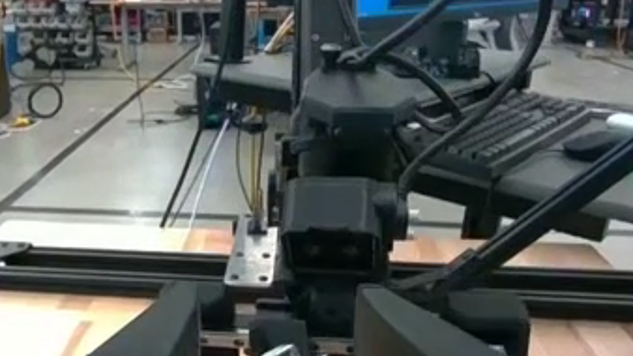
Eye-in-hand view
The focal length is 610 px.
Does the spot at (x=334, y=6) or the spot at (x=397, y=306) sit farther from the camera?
the spot at (x=334, y=6)
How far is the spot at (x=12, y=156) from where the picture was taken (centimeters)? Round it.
366 cm
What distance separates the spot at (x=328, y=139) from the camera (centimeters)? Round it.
35 cm
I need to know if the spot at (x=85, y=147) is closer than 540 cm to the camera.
yes
